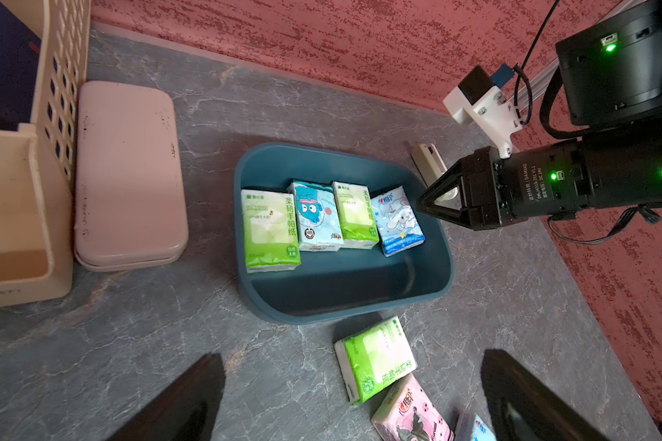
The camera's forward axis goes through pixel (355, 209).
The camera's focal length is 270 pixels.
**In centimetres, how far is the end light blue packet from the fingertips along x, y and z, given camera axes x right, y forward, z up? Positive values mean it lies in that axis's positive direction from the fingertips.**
(5.5, 25.7, 3.8)

